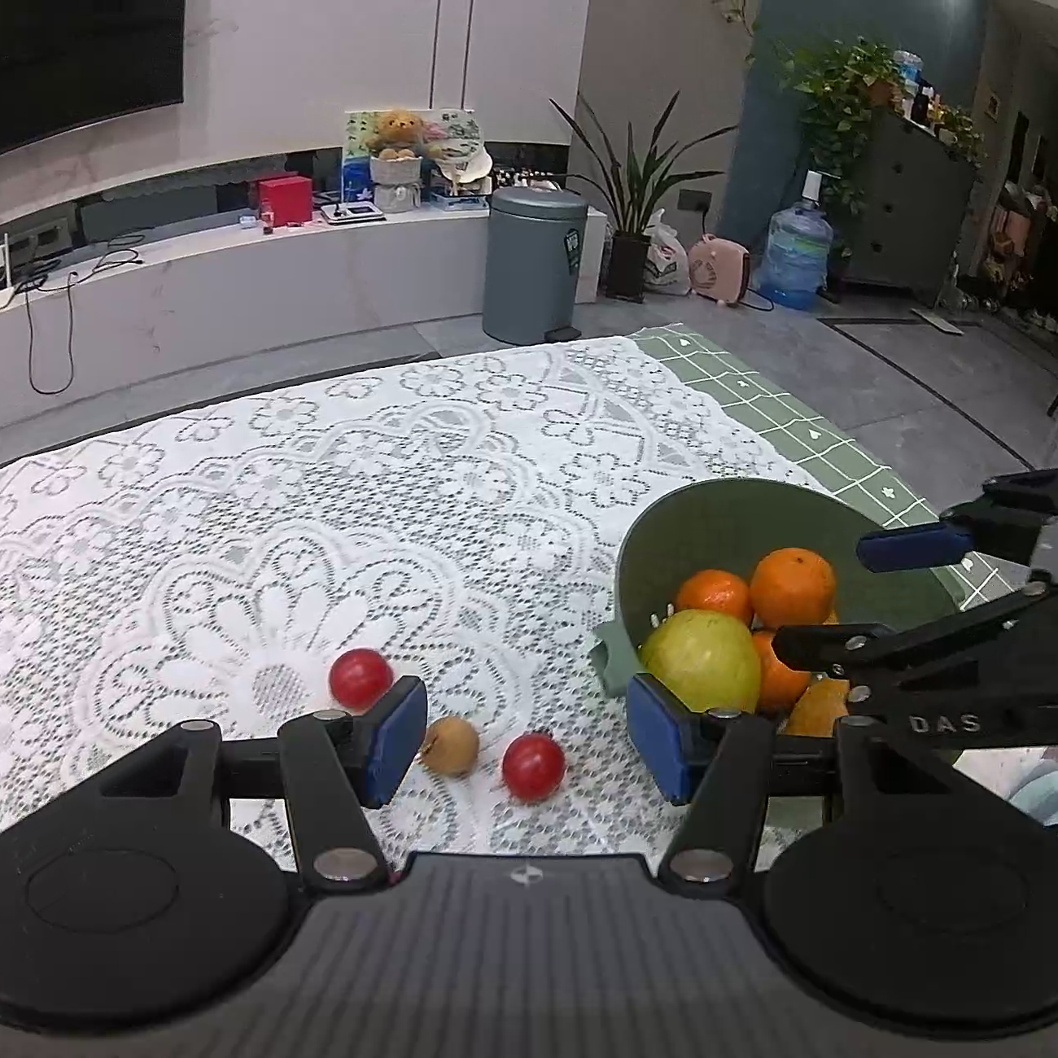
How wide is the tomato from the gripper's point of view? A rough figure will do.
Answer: around 0.03 meters
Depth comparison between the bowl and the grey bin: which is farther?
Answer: the grey bin
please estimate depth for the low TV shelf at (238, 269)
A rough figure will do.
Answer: around 1.26 meters
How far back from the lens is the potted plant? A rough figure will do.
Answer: around 1.74 meters
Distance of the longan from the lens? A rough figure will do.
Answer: around 0.26 meters
